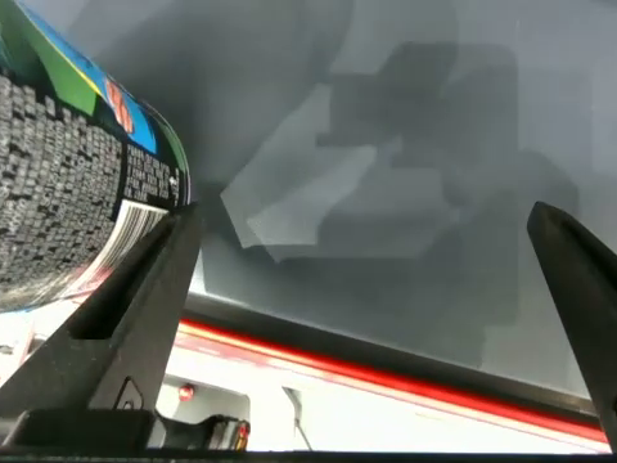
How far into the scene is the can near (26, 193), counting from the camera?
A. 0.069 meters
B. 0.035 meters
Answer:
A
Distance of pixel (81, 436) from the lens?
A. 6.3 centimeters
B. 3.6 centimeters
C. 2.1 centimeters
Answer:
A
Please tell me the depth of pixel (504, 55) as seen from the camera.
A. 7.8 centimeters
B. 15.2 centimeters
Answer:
B
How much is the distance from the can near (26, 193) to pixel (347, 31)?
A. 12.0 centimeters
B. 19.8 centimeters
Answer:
A
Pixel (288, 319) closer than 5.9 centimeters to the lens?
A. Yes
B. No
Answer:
B
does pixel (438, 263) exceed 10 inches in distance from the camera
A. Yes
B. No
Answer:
B
